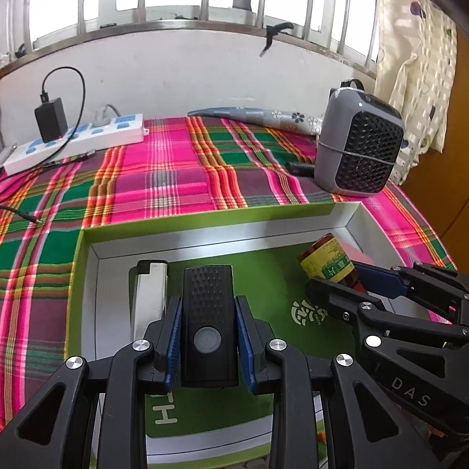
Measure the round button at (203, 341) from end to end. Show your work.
Physical span ≈ 1.3 cm
Endpoints: (194, 346), (219, 333)
Span in pixels = √((219 - 194)² + (346 - 333)²) = 28 px
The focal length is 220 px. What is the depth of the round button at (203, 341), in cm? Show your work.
Distance from the camera = focal length · physical span / span in pixels = 220 · 1.3 / 28 = 10.2 cm
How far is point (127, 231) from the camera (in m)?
0.145
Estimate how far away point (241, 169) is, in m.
0.236
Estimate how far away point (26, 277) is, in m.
0.143
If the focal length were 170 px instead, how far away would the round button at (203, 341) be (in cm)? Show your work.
Distance from the camera = focal length · physical span / span in pixels = 170 · 1.3 / 28 = 7.9 cm
